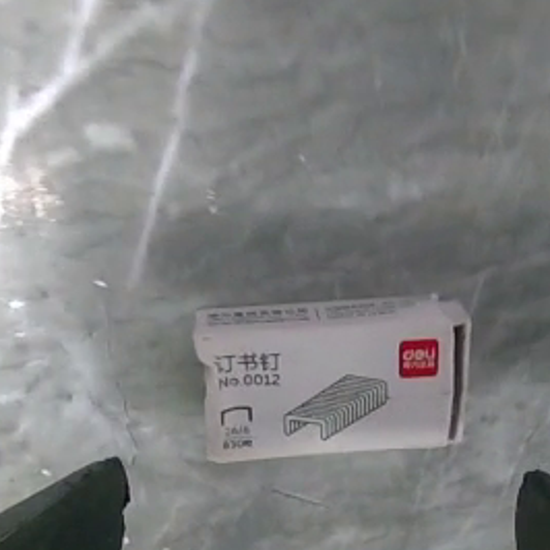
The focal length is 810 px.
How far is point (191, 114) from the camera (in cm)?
15.6
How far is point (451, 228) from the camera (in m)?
0.174
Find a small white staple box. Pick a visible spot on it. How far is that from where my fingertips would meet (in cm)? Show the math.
Where the fingertips would meet: at (318, 484), depth: about 14.9 cm
Small white staple box: at (333, 377), depth: about 17.0 cm
Forward = object depth - fingertip depth = 17.0 - 14.9 = 2.1 cm
Right of the fingertips: about 0.2 cm
Down from the fingertips: about -2.0 cm
Straight-line distance = sqrt(forward^2 + right^2 + down^2) = sqrt(2.1^2 + 0.2^2 + (-2.0)^2) = 2.9 cm
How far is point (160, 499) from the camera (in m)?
0.198
